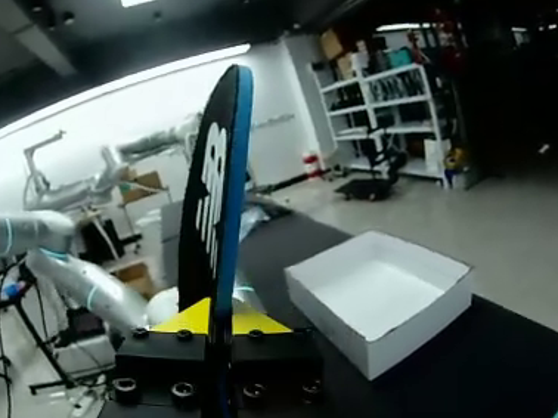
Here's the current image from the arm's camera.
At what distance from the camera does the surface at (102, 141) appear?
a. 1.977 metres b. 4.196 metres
b. 4.196 metres
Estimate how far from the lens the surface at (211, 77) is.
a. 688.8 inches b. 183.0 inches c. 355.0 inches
b. 183.0 inches
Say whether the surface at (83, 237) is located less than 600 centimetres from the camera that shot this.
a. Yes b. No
a. Yes
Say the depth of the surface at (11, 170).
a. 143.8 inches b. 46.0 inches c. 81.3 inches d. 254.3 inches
a. 143.8 inches
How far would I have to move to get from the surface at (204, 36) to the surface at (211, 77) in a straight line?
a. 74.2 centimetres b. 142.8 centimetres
a. 74.2 centimetres
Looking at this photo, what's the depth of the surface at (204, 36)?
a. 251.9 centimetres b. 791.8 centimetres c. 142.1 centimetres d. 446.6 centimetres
d. 446.6 centimetres
